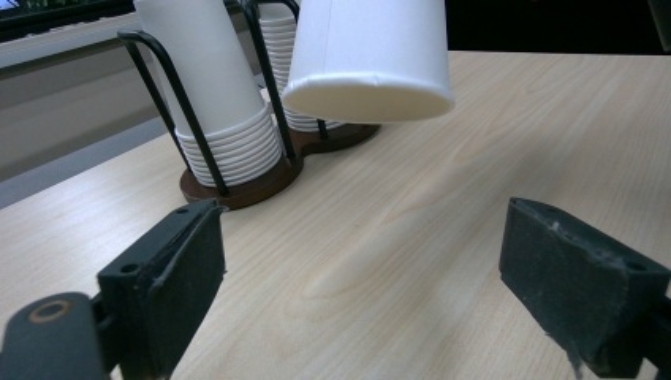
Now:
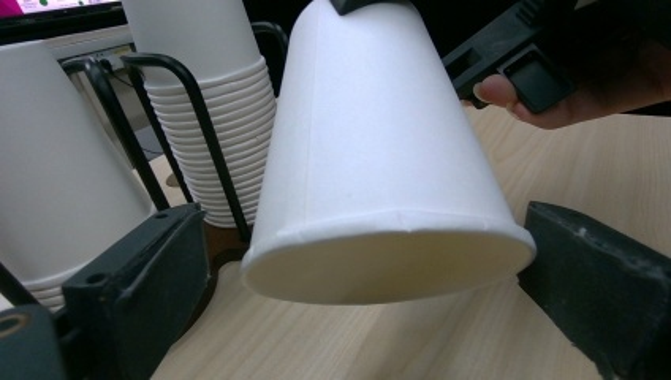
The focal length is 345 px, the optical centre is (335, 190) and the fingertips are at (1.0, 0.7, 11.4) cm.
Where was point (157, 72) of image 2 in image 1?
[273, 7]
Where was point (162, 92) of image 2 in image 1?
[273, 24]
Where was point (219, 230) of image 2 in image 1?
[302, 133]
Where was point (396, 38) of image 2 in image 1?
out of view
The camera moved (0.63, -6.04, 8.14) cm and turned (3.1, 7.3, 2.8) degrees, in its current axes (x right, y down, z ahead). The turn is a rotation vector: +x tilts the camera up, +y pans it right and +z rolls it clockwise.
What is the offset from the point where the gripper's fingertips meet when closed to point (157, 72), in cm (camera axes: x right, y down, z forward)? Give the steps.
In image 1: (273, 7)
Lens distortion: small
Without the rotation = (273, 7) rotated by (-3.1, -7.3, -2.8) degrees = (220, 29)
Shift in x = 220 - 157 = 63 px
Pixels from centre = 220 - 335 = -115 px
Depth = (focal length * move right - pixels from centre * move ahead) / shift = (345 * 0.63 - (-115) * 8.14) / 63 = (217.35 - (-936.1)) / 63 = 1153.45 / 63 = 18.3 cm
Right of the camera ≈ -9.6 cm
Down from the camera ≈ -6.3 cm
From the fingertips = (right, down, depth) - fingertips = (-9.6, -6.3, 18.3) - (1.0, 0.7, 11.4) = (-10.6, -7.0, 6.9) cm
If I closed now, would that point be between the fingertips? no
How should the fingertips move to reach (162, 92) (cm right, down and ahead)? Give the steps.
In image 1: (273, 24)
Lens distortion: small
Without the rotation = (273, 24) rotated by (-3.1, -7.3, -2.8) degrees = (221, 46)
Shift in x = 221 - 162 = 59 px
Pixels from centre = 221 - 335 = -114 px
Depth = (focal length * move right - pixels from centre * move ahead) / shift = (345 * 0.63 - (-114) * 8.14) / 59 = (217.35 - (-927.96)) / 59 = 1145.31 / 59 = 19.4 cm
Right of the camera = (x - centre x) * depth / focal length = (162 - 335) * 19.4 / 345 = -9.7 cm
Down from the camera = (y - centre y) * depth / focal length = (92 - 190) * 19.4 / 345 = -5.5 cm
From the fingertips = (right, down, depth) - fingertips = (-9.7, -5.5, 19.4) - (1.0, 0.7, 11.4) = (-10.7, -6.2, 8.0) cm
If I closed now, would that point be between the fingertips? no
